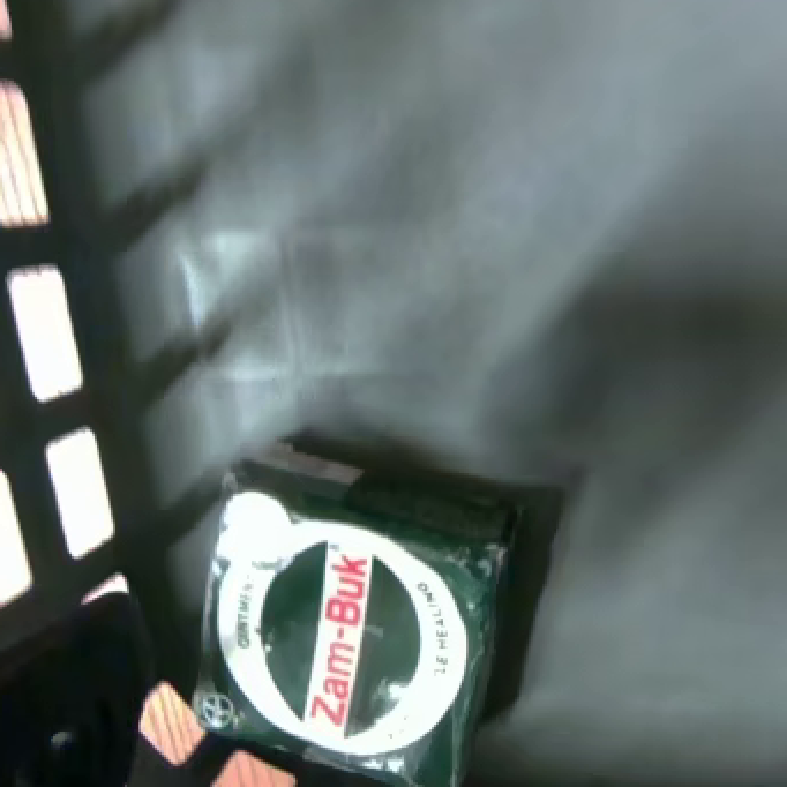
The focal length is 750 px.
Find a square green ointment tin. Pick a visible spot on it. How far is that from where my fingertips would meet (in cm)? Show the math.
Where the fingertips would meet: pixel (495, 638), depth ≈ 9.5 cm
Square green ointment tin: pixel (361, 566), depth ≈ 15.5 cm
Forward = object depth - fingertip depth = 15.5 - 9.5 = 6.0 cm
Right of the fingertips ≈ -2.8 cm
Down from the fingertips ≈ 0.6 cm
Straight-line distance = sqrt(forward^2 + right^2 + down^2) = sqrt(6.0^2 + (-2.8)^2 + 0.6^2) = 6.6 cm
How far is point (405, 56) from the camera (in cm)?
15.6
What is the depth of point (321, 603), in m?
0.16
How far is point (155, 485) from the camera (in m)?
0.18
